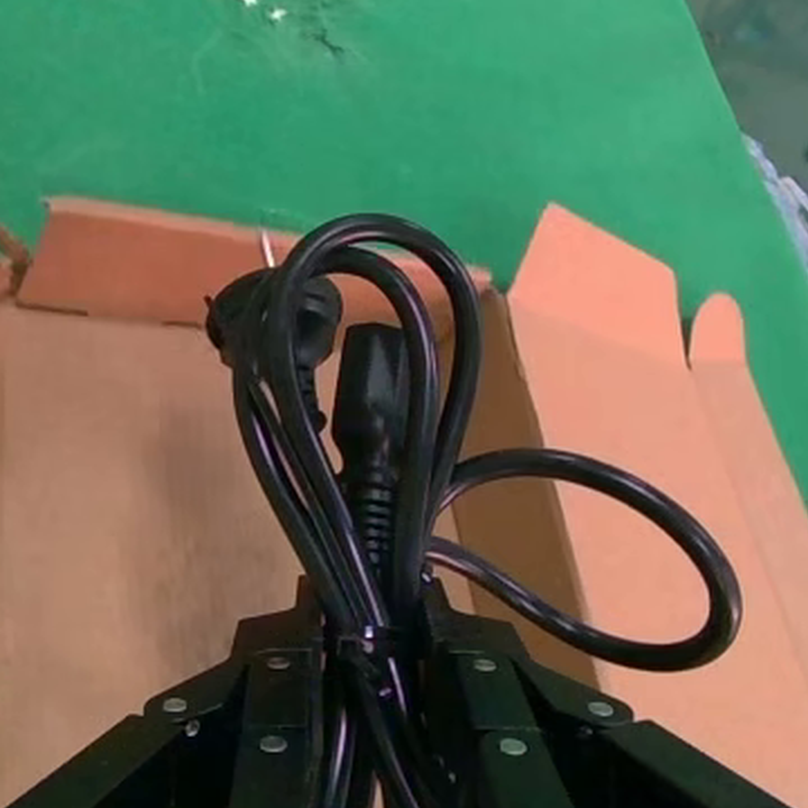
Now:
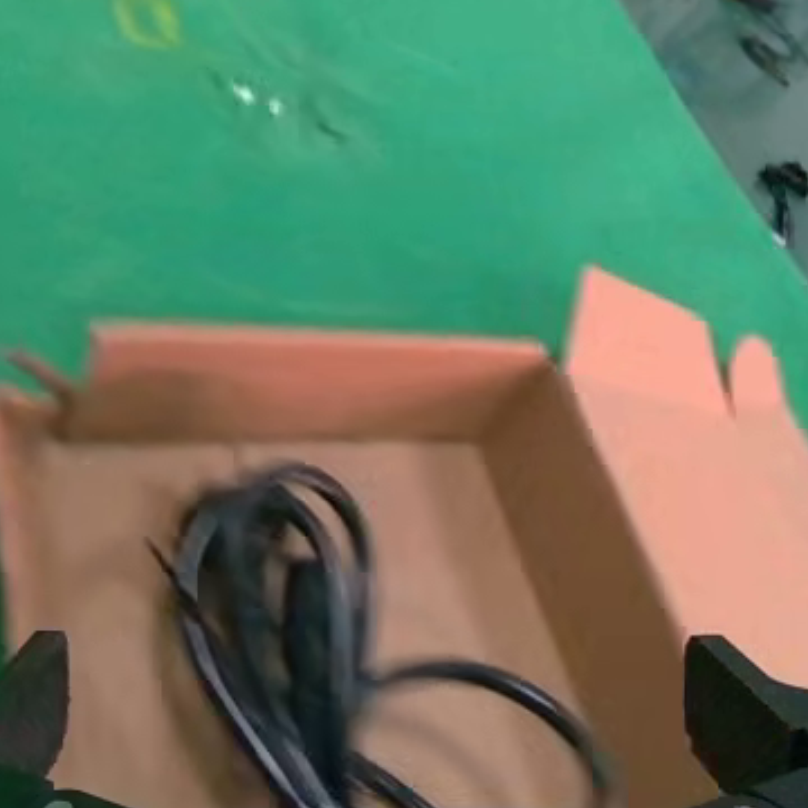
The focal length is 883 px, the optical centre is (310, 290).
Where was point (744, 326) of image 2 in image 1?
[718, 284]
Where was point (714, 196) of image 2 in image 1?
[720, 153]
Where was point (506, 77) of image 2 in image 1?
[523, 9]
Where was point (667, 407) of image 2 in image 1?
[616, 348]
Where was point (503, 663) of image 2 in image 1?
hidden
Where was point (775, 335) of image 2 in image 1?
[749, 297]
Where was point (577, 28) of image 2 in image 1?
out of view
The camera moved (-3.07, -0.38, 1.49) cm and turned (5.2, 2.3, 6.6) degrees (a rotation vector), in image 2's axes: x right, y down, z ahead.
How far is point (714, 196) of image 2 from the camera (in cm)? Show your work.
In image 1: (720, 153)
Lens distortion: small
Corrected for the turn = (720, 153) rotated by (-5.2, -2.3, -6.6) degrees = (660, 193)
Disparity in x = 660 − 714 = -54 px
Pixels from centre = 660 − 310 = 350 px
Depth = (focal length × move right − pixels from centre × move ahead) / disparity = (883 × (-3.07) − 350 × 1.49) / (-54) = (-2710.81 − 521.5) / (-54) = -3232.31 / (-54) = 59.9 cm
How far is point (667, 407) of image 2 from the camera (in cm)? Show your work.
In image 1: (616, 348)
Lens distortion: small
Corrected for the turn = (616, 348) rotated by (-5.2, -2.3, -6.6) degrees = (588, 394)
Disparity in x = 588 − 667 = -79 px
Pixels from centre = 588 − 310 = 278 px
Depth = (focal length × move right − pixels from centre × move ahead) / disparity = (883 × (-3.07) − 278 × 1.49) / (-79) = (-2710.81 − 414.22) / (-79) = -3125.03 / (-79) = 39.6 cm
